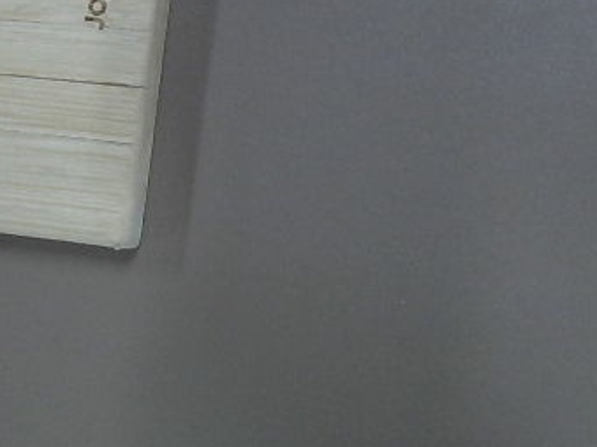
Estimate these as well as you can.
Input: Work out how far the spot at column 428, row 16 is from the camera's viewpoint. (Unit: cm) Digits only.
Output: 31.7
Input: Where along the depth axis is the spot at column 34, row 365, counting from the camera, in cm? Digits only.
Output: 34.2
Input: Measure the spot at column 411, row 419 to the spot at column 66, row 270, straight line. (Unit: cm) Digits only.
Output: 15.4
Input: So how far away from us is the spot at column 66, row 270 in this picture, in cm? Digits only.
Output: 34.1
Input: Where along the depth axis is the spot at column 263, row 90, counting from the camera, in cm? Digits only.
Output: 32.8
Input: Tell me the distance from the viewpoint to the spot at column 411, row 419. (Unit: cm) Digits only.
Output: 31.5
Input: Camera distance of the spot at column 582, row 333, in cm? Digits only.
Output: 30.5
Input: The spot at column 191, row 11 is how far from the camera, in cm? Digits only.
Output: 33.3
